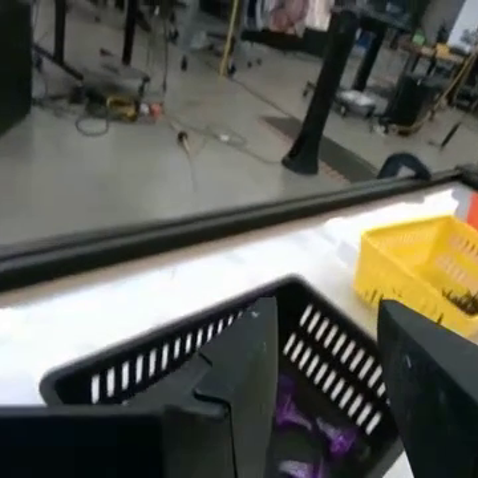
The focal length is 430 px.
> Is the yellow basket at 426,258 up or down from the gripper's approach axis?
Down
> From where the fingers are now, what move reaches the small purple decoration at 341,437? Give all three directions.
Right 1.8 centimeters, down 12.8 centimeters, forward 9.2 centimeters
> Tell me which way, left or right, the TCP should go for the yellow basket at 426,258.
Right
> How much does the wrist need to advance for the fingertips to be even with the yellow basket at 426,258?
Approximately 31.8 centimeters
